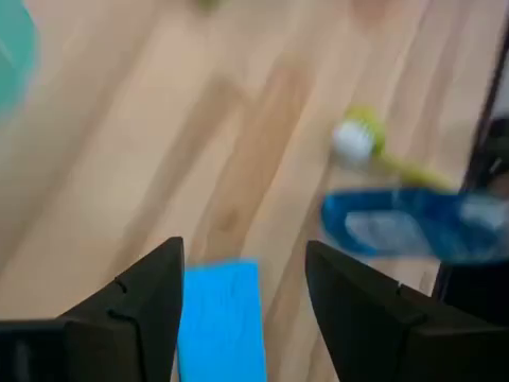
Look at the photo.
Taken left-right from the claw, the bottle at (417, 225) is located 12 cm right.
